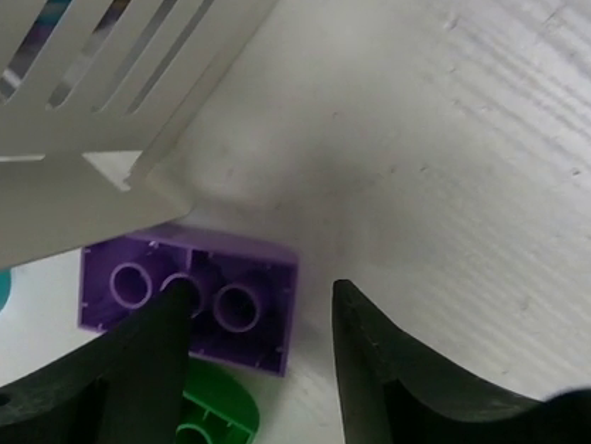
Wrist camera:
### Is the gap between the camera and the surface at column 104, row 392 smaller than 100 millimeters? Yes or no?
yes

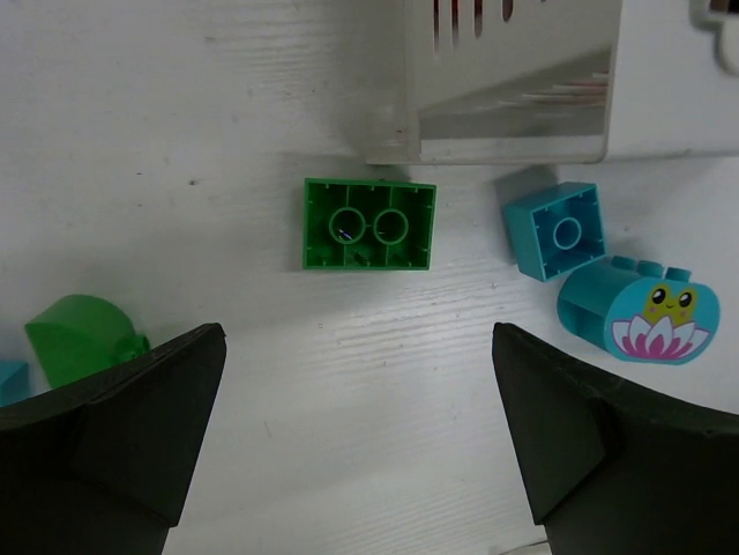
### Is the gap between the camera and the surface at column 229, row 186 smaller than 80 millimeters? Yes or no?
no

